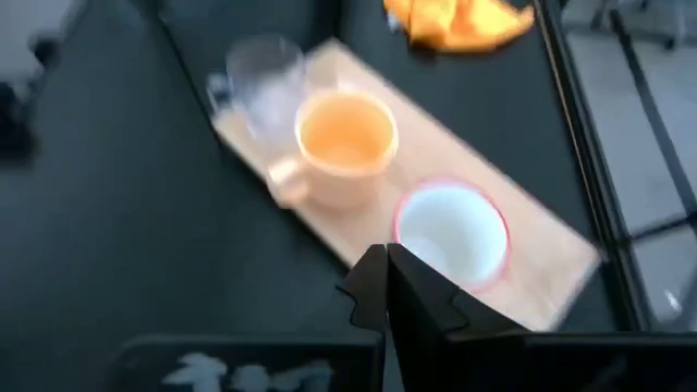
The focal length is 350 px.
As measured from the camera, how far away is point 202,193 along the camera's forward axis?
40.6cm

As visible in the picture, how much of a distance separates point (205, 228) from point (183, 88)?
0.672ft

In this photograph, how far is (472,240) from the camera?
0.277 metres

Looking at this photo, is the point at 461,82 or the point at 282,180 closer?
the point at 282,180

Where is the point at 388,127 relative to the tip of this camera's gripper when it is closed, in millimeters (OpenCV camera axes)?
(22, -78, 194)

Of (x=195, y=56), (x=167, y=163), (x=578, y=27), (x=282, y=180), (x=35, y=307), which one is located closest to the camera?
(x=282, y=180)

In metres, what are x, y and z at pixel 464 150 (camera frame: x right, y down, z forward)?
(0.130, -0.053, 0.399)

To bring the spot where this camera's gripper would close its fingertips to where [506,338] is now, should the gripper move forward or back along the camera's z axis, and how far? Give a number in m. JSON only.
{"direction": "back", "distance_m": 0.070}

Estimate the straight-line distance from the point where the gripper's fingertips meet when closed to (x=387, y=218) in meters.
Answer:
0.249

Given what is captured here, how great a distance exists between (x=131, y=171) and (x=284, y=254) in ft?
0.688

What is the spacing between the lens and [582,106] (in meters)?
0.494

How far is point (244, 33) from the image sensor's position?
0.518 metres

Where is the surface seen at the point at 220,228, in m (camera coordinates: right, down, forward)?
(-0.143, 0.034, 0.389)

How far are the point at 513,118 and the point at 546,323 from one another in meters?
0.290

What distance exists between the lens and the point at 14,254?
360 mm

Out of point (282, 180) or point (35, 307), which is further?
point (35, 307)

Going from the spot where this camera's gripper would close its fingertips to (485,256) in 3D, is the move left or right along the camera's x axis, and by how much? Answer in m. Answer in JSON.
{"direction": "right", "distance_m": 0.092}

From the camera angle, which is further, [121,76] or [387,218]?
[121,76]

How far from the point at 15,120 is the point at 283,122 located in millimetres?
339

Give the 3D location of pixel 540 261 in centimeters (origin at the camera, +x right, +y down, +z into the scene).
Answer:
(18.9, 6.4, 34.7)

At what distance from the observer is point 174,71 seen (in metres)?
0.477

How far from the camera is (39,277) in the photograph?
1.159 ft

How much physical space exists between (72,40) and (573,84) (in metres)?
0.718

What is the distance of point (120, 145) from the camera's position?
42.3 cm

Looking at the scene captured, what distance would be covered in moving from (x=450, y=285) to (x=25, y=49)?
654 mm

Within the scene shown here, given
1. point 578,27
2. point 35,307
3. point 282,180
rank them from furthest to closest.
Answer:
point 578,27 → point 35,307 → point 282,180

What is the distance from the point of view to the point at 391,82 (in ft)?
1.653
